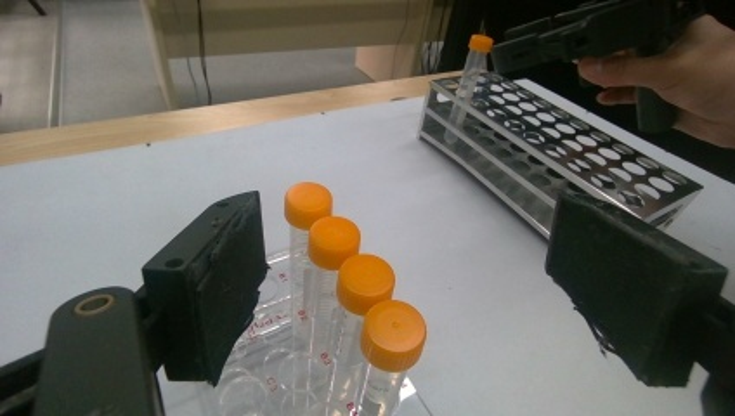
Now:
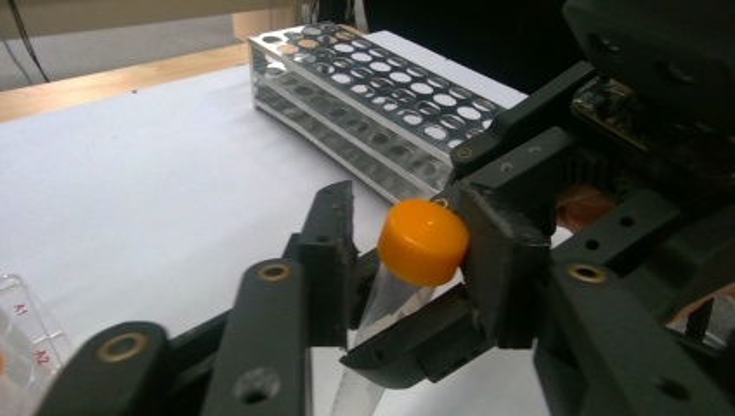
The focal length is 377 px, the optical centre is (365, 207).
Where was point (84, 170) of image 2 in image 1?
[295, 171]
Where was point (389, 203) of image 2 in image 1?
[539, 236]
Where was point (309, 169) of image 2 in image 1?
[466, 195]
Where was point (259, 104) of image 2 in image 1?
[423, 135]
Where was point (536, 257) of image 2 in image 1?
on the gripper
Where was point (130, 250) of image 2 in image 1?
hidden
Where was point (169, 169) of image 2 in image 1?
[355, 178]
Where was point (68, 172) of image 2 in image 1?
[284, 170]
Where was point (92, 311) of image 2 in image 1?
hidden
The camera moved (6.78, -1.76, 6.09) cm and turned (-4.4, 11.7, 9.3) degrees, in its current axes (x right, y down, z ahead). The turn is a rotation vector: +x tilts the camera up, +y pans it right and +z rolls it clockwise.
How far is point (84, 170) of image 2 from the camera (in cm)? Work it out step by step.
Same point in image 1: (295, 171)
Lens distortion: small
Corrected for the turn = (295, 171) rotated by (4.4, -11.7, -9.3) degrees = (202, 158)
Disparity in x = 202 − 84 = 118 px
Pixels from centre = 202 − 365 = -163 px
Depth = (focal length × move right − pixels from centre × move ahead) ÷ disparity = (377 × 6.78 − (-163) × 6.09) ÷ 118 = (2556.06 − (-992.67)) ÷ 118 = 3548.73 ÷ 118 = 30.1 cm
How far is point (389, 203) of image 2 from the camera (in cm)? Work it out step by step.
Same point in image 1: (539, 236)
Lens distortion: small
Corrected for the turn = (539, 236) rotated by (4.4, -11.7, -9.3) degrees = (453, 185)
Disparity in x = 453 − 389 = 64 px
Pixels from centre = 453 − 365 = 88 px
Depth = (focal length × move right − pixels from centre × move ahead) ÷ disparity = (377 × 6.78 − 88 × 6.09) ÷ 64 = (2556.06 − 535.92) ÷ 64 = 2020.14 ÷ 64 = 31.6 cm
